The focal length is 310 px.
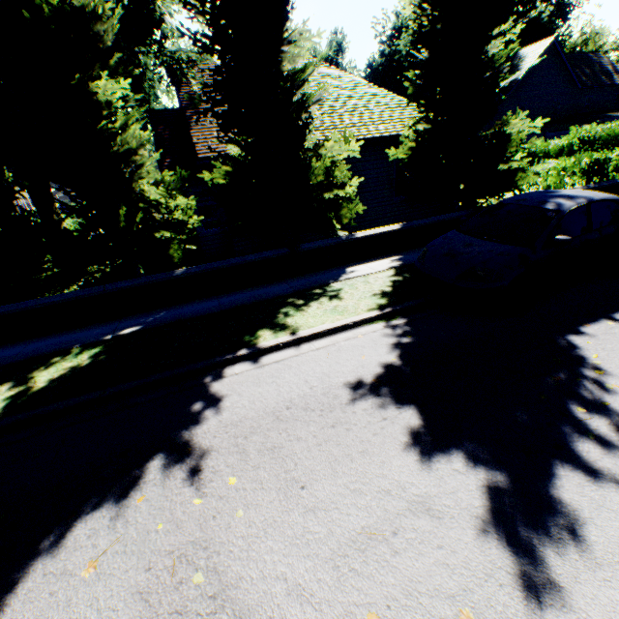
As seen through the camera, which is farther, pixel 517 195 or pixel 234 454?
pixel 517 195

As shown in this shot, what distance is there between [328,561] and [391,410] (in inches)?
68.2

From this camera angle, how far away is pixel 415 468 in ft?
9.80

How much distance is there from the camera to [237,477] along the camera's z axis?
10.3 ft

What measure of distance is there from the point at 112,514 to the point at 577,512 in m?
4.07

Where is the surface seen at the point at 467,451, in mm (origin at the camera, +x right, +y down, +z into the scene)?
(1577, 1413, 3086)

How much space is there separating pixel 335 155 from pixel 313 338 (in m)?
5.78

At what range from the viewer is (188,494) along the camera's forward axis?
304cm

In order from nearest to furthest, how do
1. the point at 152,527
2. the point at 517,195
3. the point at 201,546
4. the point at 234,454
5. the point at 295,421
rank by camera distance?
1. the point at 201,546
2. the point at 152,527
3. the point at 234,454
4. the point at 295,421
5. the point at 517,195

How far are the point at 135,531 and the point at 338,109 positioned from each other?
14.3 metres

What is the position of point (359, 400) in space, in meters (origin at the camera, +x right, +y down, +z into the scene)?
(0.63, 1.16, 3.93)

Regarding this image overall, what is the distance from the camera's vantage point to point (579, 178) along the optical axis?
12.3m

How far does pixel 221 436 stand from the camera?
12.1 ft

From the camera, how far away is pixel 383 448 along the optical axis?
3.24 metres

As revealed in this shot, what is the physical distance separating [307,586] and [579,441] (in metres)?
2.87

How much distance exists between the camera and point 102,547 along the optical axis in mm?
2684

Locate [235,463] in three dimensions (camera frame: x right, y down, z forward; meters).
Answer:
(-0.79, 1.65, 3.30)

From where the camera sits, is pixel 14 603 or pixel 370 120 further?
pixel 370 120

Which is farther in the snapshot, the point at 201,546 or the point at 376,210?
the point at 376,210

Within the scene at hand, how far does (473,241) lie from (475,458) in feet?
13.9

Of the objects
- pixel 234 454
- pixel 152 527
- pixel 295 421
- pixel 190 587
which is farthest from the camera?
pixel 295 421

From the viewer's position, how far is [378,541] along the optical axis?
2461 mm

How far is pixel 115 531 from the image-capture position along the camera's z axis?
280 cm
